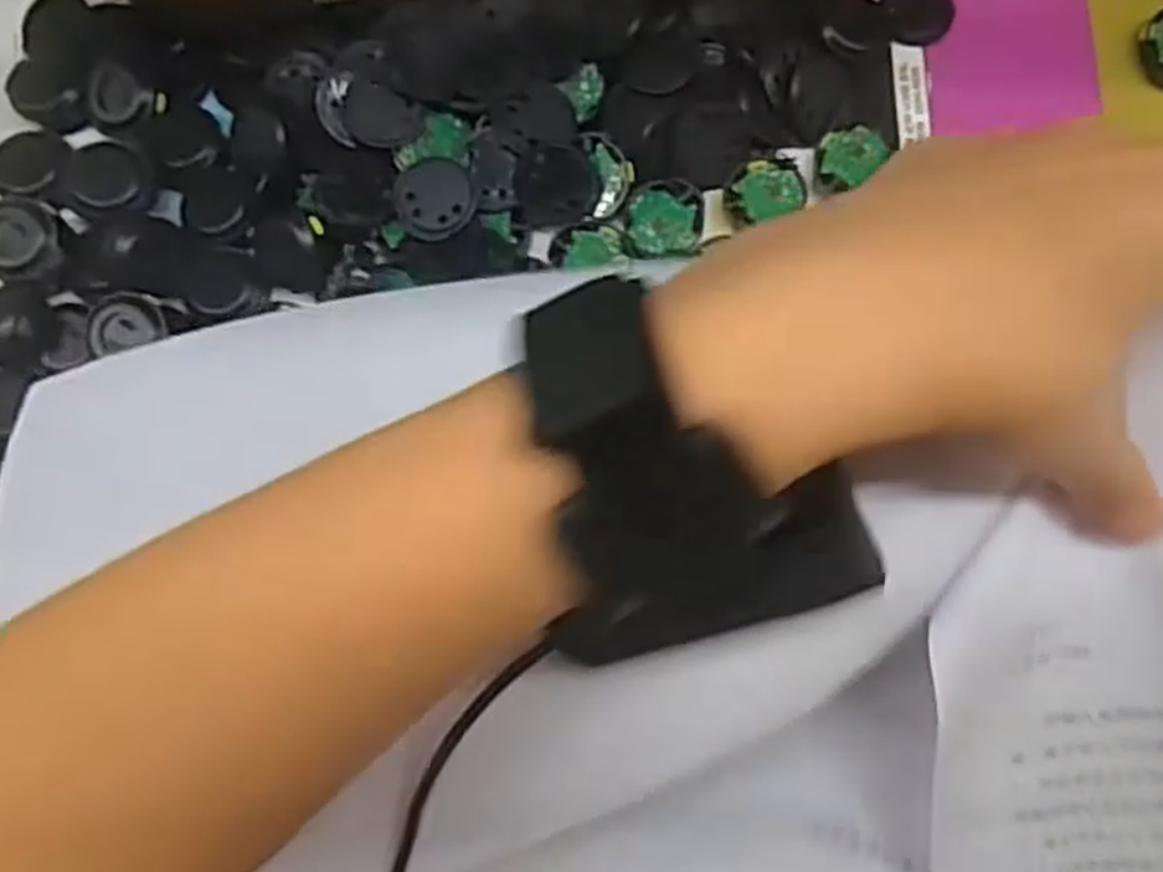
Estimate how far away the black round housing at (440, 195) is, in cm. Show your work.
Edge pixels: (393, 199), (477, 199)
Actual size ~ 3.1 cm
Size in pixels = 477 - 393 = 84 px
Focal length ~ 970 px
Distance = focal length * actual size / size in pixels = 970 * 3.1 / 84 = 35.8 cm
